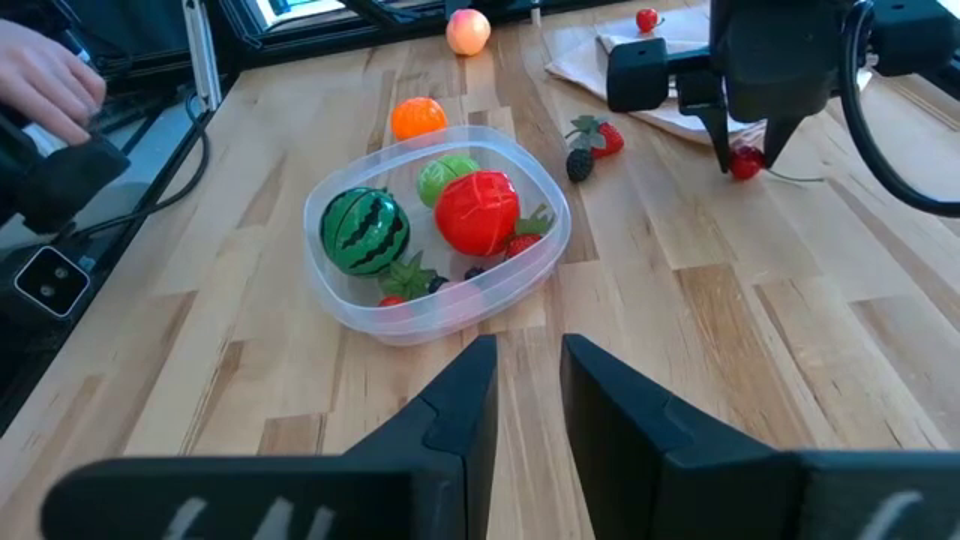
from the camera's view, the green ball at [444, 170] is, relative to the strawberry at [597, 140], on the left.
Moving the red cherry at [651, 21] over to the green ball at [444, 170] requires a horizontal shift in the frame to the left.
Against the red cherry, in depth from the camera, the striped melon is closer.
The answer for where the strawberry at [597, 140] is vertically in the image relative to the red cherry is down.
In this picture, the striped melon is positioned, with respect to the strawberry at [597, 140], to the left.
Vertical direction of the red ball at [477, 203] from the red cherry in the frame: down
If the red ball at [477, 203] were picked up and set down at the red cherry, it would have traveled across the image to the right.
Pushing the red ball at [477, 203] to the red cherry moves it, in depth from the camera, farther
